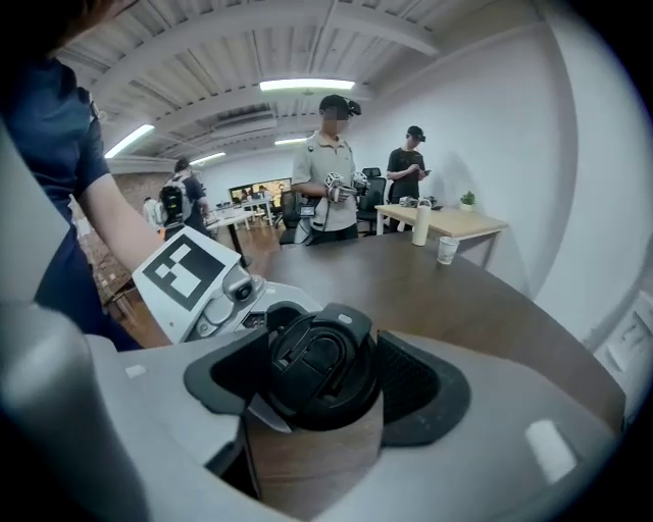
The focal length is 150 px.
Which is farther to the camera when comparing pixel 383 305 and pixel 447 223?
pixel 447 223

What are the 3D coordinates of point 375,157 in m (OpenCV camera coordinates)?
(0.995, -1.944, 2.633)

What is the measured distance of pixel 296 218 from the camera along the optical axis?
2.191 metres

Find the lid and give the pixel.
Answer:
(320, 362)

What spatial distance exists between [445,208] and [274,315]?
1.814 m

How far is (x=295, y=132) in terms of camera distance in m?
4.035

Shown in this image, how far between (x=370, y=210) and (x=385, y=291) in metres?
2.315

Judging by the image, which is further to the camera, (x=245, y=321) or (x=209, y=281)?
(x=245, y=321)

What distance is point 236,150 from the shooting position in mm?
3961

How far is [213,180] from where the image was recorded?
4237 millimetres

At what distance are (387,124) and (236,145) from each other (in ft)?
14.821

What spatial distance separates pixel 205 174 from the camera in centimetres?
408.1

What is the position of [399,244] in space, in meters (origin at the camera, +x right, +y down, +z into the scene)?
(0.337, -0.055, 0.658)

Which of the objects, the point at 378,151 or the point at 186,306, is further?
the point at 378,151

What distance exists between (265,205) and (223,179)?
5.924 ft

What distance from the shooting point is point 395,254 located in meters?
0.586

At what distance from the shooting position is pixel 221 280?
0.120 meters

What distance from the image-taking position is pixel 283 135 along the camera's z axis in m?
4.027
